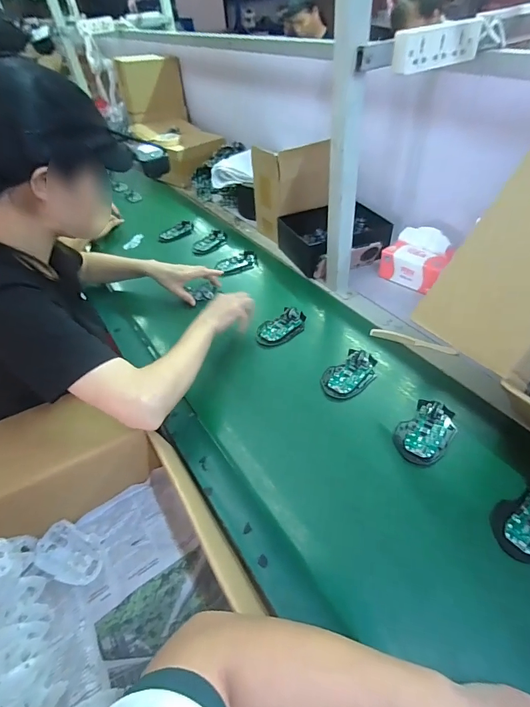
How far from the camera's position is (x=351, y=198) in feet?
2.37

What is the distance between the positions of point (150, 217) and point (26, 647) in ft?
3.60

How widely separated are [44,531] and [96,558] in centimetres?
10.5

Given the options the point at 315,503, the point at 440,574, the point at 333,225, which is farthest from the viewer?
the point at 333,225

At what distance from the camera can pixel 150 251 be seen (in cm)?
109.4

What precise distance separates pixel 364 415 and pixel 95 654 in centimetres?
49.2

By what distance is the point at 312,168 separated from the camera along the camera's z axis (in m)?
0.91

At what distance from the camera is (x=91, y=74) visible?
6.570 ft

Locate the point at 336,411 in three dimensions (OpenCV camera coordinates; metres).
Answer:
(0.119, 0.097, 0.615)

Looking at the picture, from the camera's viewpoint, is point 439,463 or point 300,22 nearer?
point 439,463

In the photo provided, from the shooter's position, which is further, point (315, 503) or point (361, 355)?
point (361, 355)

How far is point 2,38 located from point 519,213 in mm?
1085

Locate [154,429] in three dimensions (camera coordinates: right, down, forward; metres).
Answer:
(-0.154, 0.106, 0.524)

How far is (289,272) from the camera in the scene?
0.94 meters

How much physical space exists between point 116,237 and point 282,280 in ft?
1.86

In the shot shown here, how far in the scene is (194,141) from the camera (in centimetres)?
133.7

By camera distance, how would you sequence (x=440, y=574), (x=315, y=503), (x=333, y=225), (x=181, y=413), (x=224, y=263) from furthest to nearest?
(x=224, y=263)
(x=333, y=225)
(x=181, y=413)
(x=315, y=503)
(x=440, y=574)

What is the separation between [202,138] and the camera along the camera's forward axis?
135.0 centimetres

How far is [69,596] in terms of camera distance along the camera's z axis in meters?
0.53

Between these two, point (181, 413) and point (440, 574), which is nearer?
point (440, 574)

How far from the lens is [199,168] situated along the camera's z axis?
138.9 cm

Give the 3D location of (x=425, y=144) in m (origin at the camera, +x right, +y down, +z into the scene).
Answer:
(0.350, -0.456, 0.829)

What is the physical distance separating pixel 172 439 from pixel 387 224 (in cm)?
71.6
